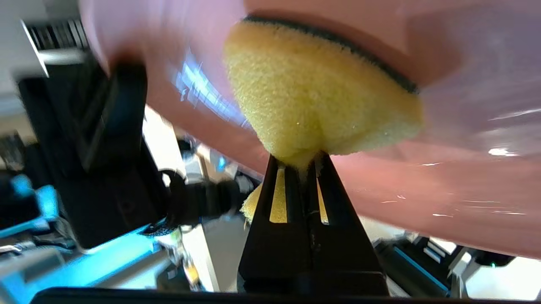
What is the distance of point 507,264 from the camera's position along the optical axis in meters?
0.829

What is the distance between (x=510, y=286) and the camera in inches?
33.05

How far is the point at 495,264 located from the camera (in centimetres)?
87.0

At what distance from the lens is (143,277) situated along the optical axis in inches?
125.91

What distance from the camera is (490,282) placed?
88.4 cm

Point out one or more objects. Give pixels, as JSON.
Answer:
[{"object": "sponge", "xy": [312, 101]}]

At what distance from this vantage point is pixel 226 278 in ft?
5.522
